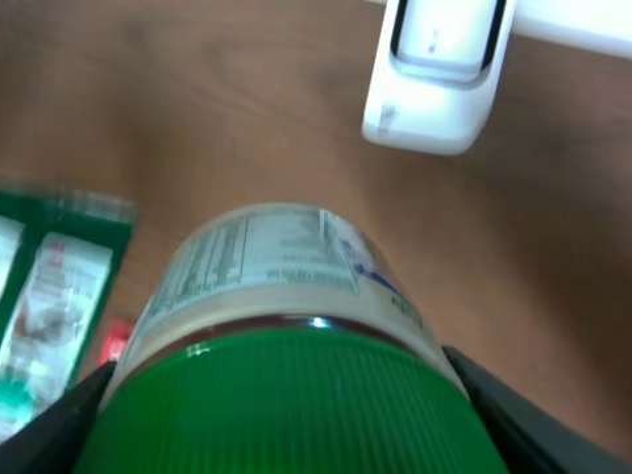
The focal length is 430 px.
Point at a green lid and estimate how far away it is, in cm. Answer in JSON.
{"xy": [273, 400], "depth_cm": 5.3}
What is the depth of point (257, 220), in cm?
9.7
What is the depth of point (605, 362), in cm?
31.1
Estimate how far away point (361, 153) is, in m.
0.36
